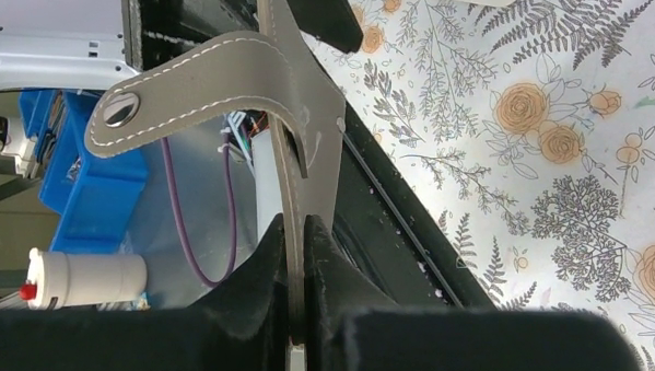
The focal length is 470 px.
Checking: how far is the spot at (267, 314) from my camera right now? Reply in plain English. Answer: Looks like 7.3 centimeters.
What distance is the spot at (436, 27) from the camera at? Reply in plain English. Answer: Estimated at 42.6 centimeters.
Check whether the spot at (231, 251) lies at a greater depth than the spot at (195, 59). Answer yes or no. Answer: Yes
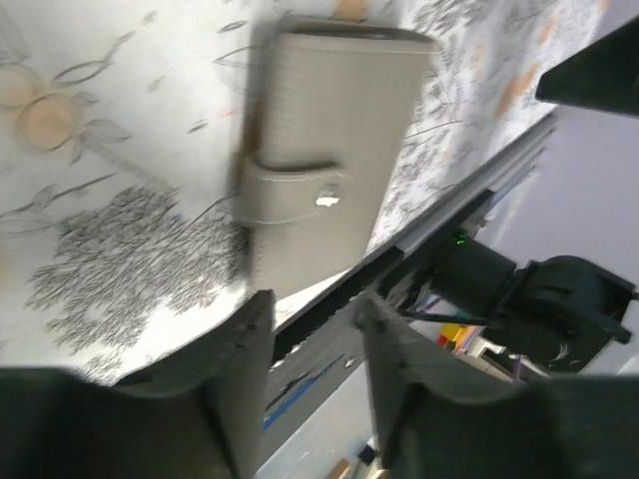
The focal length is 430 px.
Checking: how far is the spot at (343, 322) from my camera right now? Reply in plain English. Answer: Looks like 30.1 centimeters.
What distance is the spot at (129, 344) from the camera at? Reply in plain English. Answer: Estimated at 14.6 centimeters.
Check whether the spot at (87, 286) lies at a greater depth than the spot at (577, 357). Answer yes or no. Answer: No
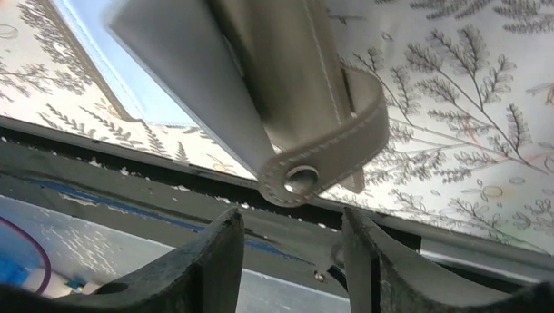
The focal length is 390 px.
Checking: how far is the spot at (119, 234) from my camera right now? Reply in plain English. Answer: Looks like 42.1 centimeters.
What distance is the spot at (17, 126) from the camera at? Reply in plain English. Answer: Estimated at 31.3 centimeters.
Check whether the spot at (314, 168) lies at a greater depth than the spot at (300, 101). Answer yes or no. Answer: No
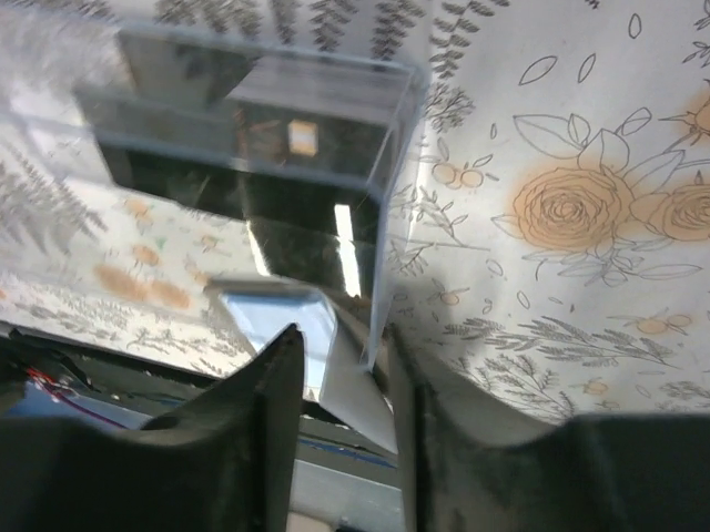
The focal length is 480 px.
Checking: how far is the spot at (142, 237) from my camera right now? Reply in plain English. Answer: Looks like 27.9 centimeters.
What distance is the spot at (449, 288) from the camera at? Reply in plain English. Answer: Estimated at 23.4 centimeters.
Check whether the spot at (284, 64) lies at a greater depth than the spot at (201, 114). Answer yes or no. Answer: No
